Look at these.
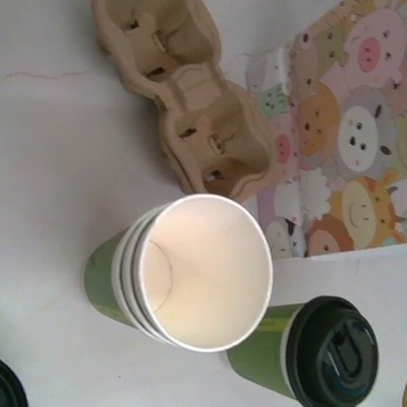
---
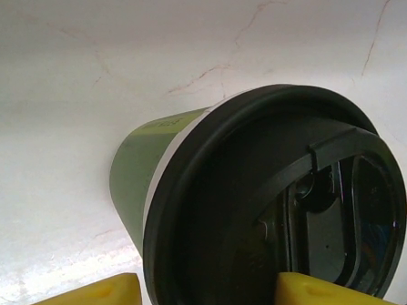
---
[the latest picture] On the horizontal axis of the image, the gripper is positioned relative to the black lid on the left.
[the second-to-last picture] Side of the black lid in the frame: right.
